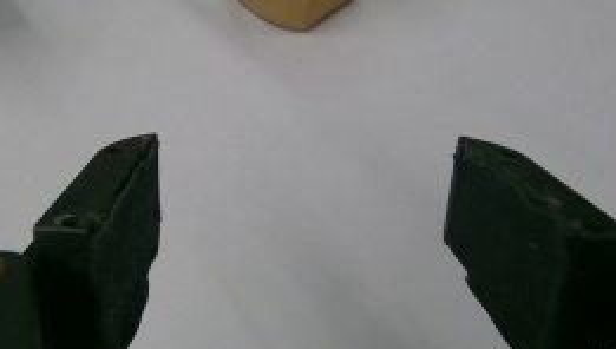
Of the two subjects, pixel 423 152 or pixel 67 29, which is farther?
pixel 67 29

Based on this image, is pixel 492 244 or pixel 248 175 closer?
pixel 492 244

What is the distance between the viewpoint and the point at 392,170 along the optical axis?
0.782ft

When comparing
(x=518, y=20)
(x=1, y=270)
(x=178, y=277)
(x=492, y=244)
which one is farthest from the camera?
(x=518, y=20)

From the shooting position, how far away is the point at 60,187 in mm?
248

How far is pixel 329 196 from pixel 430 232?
0.045 metres

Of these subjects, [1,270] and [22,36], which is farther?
[22,36]

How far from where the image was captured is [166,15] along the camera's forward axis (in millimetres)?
320

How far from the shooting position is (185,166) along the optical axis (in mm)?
249

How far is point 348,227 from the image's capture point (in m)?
0.223

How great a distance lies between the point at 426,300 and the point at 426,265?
14 mm

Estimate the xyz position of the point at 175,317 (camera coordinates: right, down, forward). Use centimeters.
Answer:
(-5.3, 5.7, 20.6)

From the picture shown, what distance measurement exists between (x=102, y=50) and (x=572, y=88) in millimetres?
263

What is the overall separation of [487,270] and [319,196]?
0.472 ft

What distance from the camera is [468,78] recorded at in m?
0.267

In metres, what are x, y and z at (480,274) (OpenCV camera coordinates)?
(0.029, 0.017, 0.094)

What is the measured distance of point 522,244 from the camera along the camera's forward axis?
82mm

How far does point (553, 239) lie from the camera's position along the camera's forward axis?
0.075 meters

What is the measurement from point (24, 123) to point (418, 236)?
0.722 feet

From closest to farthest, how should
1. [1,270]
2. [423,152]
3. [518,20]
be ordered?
[1,270]
[423,152]
[518,20]

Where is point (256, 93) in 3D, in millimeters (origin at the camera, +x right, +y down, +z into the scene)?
(-28, -44, 273)

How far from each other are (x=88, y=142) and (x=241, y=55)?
99 mm

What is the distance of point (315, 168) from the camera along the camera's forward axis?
0.242 meters
